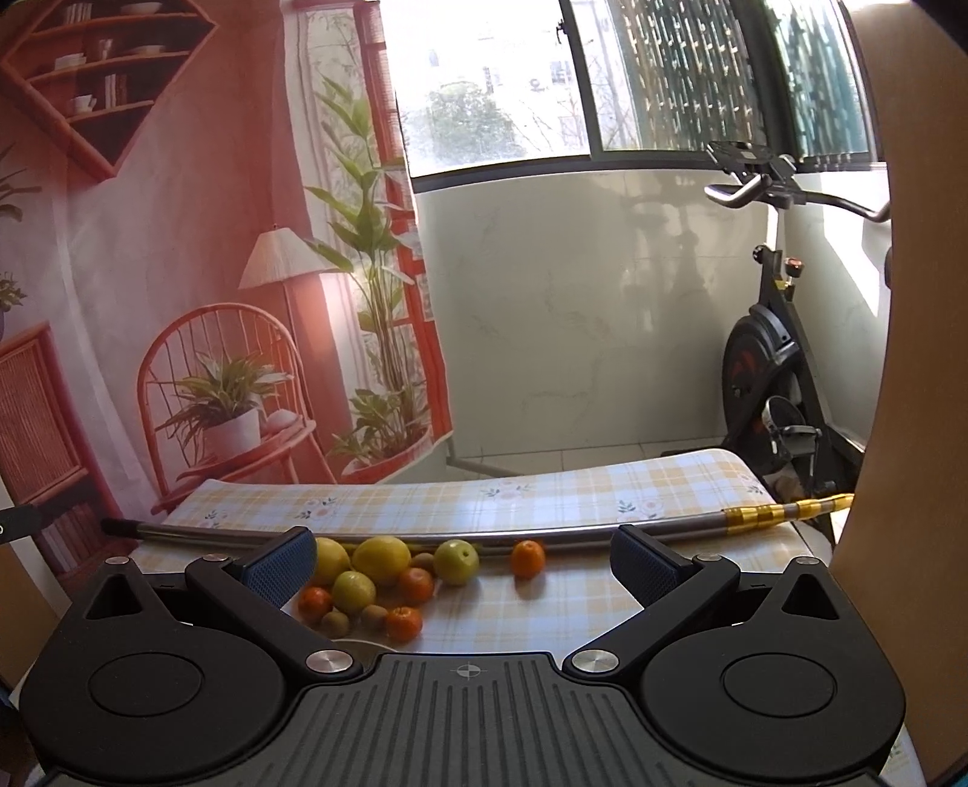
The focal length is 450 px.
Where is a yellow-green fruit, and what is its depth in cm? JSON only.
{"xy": [381, 559], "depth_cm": 44.5}
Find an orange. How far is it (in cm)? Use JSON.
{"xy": [529, 553], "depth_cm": 43.6}
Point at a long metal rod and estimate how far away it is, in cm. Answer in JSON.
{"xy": [748, 517], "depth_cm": 41.7}
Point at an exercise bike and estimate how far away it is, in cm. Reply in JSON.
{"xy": [774, 405], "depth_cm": 72.9}
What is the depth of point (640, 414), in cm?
154.7
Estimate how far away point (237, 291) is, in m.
0.856
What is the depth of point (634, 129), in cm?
129.0
